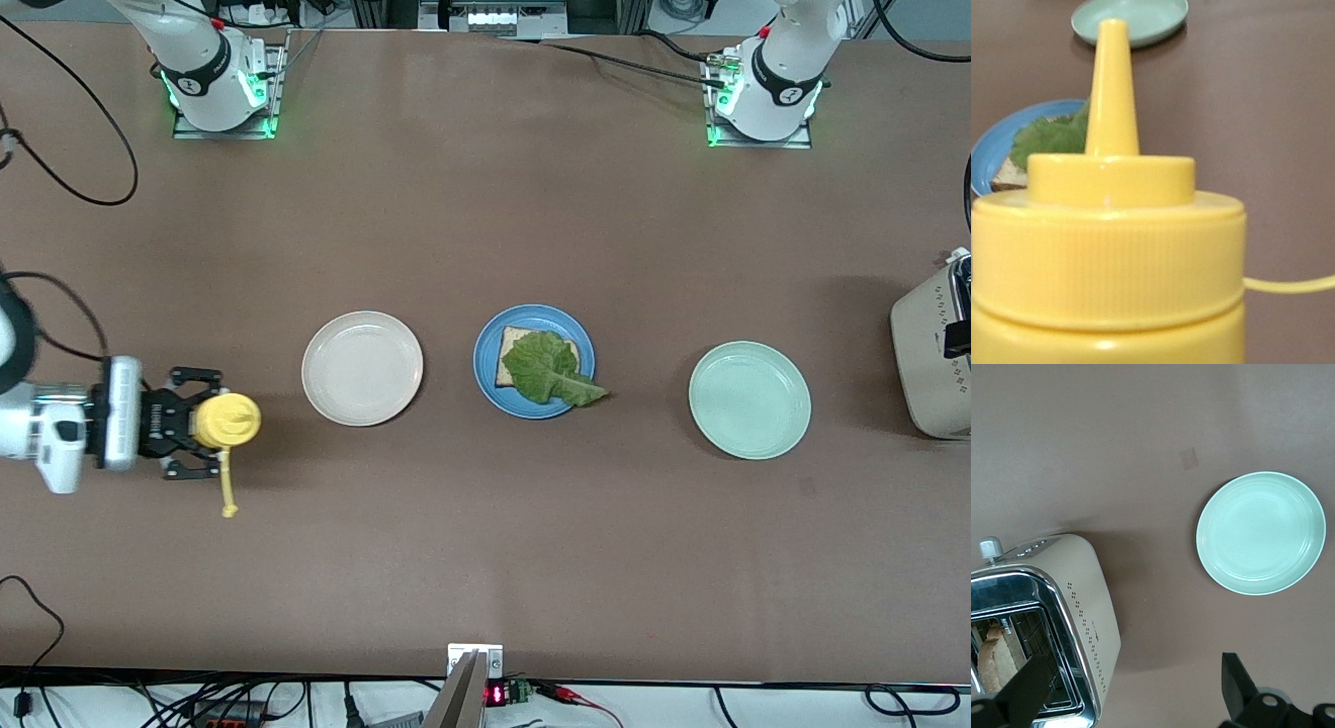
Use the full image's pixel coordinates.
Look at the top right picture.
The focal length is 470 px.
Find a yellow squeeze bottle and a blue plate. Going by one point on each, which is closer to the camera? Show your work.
Yellow squeeze bottle: at (1105, 315), depth ≈ 8.2 cm
Blue plate: at (988, 162), depth ≈ 56.4 cm
Depths: 8.2 < 56.4
Answer: yellow squeeze bottle
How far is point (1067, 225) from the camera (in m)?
0.081
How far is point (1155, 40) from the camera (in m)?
0.739
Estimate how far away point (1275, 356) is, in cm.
37.5
